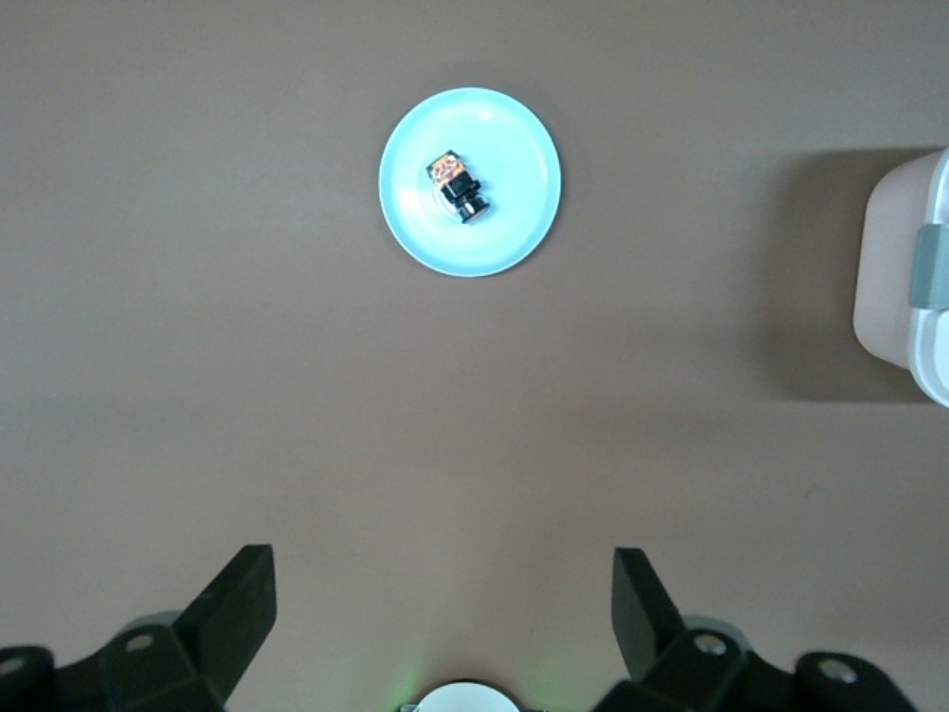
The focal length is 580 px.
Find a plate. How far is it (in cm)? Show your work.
Position in the image: (507, 223)
Endpoints: (470, 88), (470, 276)
Size in pixels = 276 − 88 = 188 px
Physical size ≈ 18.6 cm
Distance from the camera = focal length × physical size / size in pixels = 580 × 18.6 / 188 = 57.4 cm
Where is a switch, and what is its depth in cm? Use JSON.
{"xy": [457, 181], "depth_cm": 57.8}
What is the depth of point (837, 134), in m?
0.567
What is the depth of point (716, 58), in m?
0.561
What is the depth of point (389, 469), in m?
0.667
